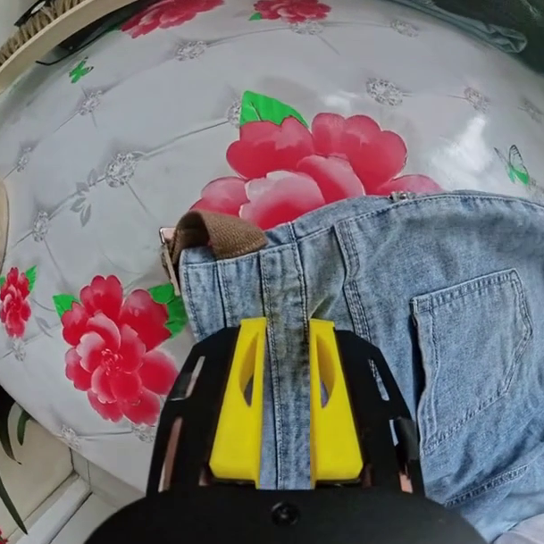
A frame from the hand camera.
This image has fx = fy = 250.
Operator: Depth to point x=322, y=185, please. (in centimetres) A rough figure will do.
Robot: Roughly 21 centimetres.
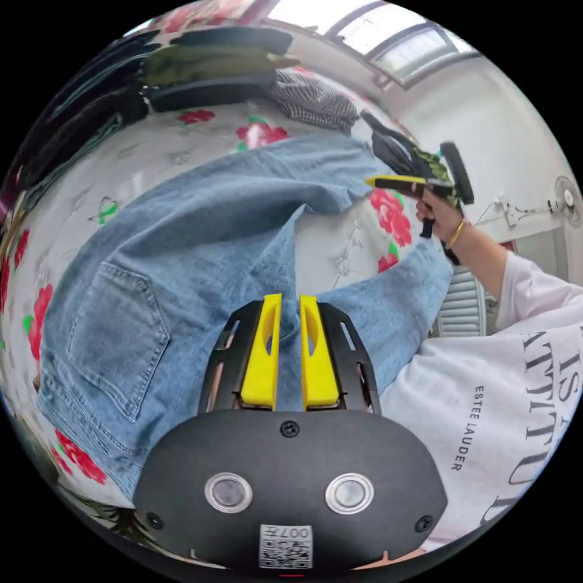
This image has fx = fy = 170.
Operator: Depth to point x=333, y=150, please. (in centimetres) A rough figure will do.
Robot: Roughly 37 centimetres.
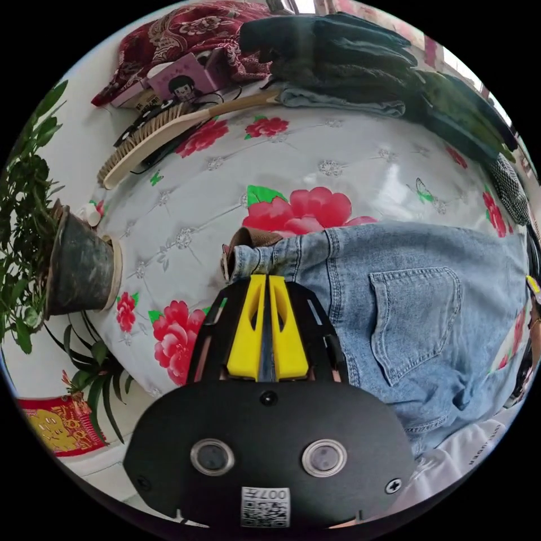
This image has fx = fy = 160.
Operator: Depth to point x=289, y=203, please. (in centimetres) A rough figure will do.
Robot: Roughly 22 centimetres.
